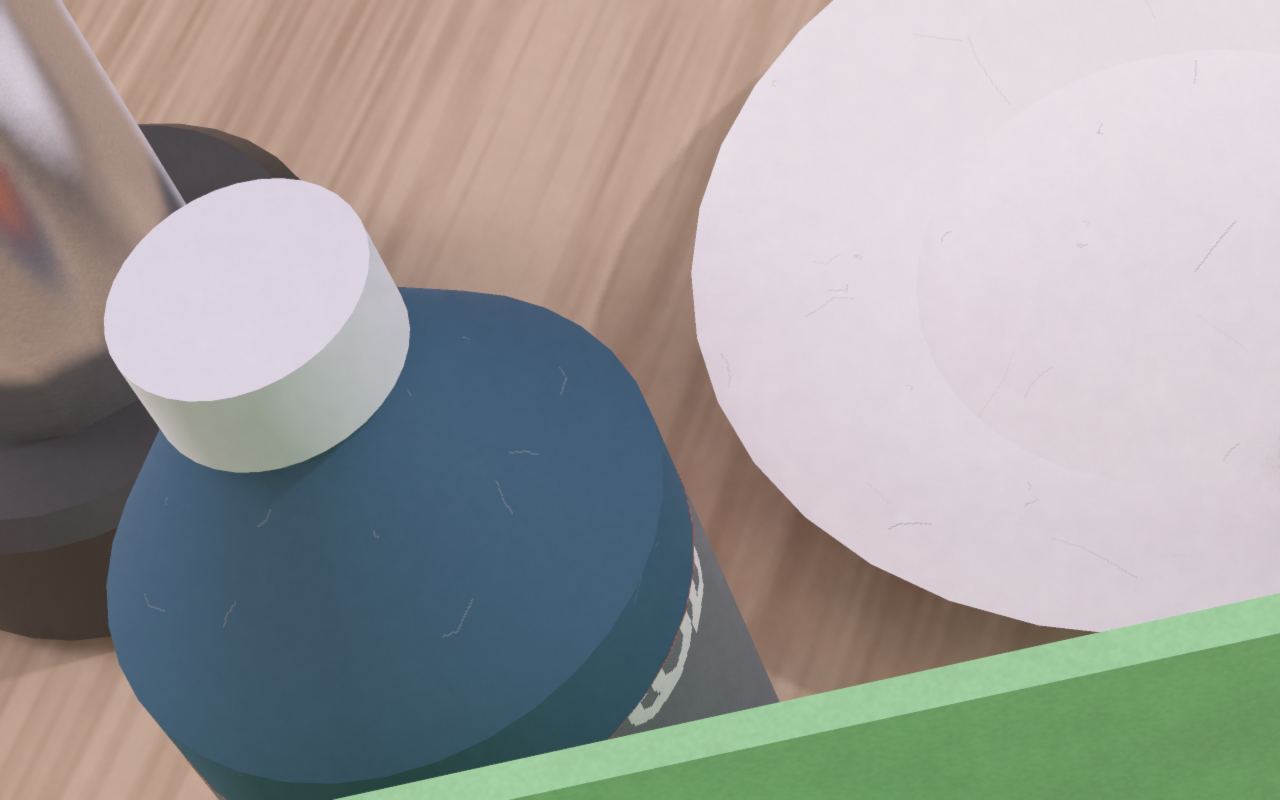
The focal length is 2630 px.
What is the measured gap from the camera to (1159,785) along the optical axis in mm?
277

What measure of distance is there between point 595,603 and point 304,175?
0.226 m

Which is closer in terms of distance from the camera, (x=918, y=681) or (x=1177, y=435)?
(x=918, y=681)

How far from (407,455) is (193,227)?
3.4 centimetres

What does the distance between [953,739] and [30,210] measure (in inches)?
7.54

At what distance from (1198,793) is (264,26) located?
31.0 cm

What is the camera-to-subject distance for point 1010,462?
41.5 cm

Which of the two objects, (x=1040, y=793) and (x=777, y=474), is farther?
(x=777, y=474)

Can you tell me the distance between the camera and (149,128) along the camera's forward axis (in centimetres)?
47.0

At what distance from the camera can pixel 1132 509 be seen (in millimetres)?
402

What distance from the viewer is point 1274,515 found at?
15.43 inches

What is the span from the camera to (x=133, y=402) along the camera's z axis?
1.416ft

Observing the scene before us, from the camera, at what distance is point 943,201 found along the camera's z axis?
45.2 cm

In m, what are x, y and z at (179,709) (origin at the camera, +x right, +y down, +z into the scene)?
(-0.053, 0.035, 0.301)

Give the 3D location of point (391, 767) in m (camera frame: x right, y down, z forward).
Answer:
(-0.028, 0.041, 0.292)

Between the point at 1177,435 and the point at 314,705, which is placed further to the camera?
the point at 1177,435

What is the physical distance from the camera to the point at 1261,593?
37.7cm

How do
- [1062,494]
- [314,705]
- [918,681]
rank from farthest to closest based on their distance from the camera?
[1062,494] → [314,705] → [918,681]

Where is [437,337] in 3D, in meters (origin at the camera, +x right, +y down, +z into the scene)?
(-0.023, -0.007, 0.295)

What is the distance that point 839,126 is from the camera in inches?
17.99

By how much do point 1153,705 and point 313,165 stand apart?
277 millimetres

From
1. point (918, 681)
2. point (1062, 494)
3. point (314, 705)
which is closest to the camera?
point (918, 681)

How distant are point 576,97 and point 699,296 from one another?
0.250ft
